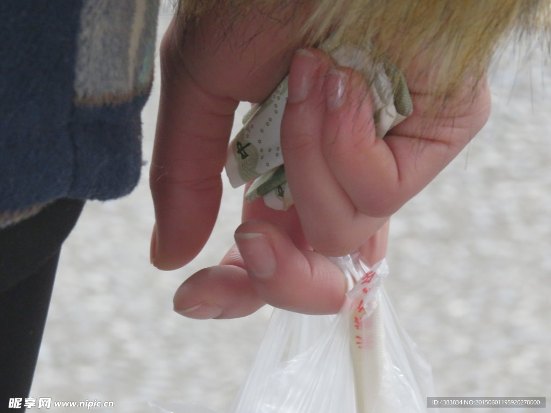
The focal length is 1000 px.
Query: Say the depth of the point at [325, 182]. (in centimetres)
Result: 32.2 centimetres.
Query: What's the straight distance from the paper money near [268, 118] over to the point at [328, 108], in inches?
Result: 1.4 inches.
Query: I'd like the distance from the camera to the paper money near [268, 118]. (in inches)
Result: 13.3 inches.
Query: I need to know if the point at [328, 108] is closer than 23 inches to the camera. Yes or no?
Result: Yes.
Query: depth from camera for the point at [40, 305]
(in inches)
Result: 13.8 inches.
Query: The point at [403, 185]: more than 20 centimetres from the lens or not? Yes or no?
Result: Yes.
